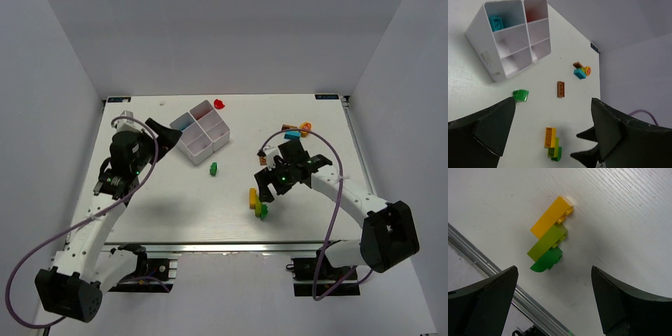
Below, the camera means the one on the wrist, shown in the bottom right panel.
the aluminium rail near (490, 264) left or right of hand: Left.
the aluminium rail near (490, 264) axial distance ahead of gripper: 78 millimetres.
